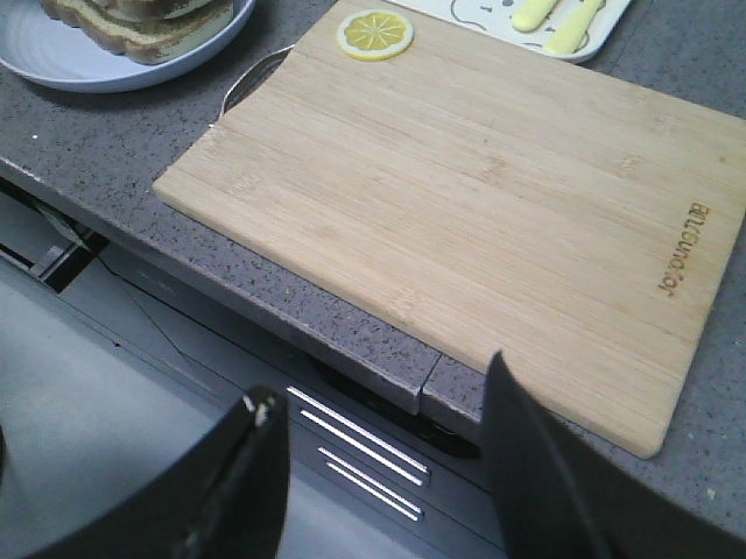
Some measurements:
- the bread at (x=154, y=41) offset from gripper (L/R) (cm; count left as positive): +17
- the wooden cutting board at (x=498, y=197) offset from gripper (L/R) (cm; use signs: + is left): -7
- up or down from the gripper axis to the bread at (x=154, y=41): up
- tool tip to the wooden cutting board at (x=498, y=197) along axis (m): 0.25
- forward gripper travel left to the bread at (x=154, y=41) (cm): 37
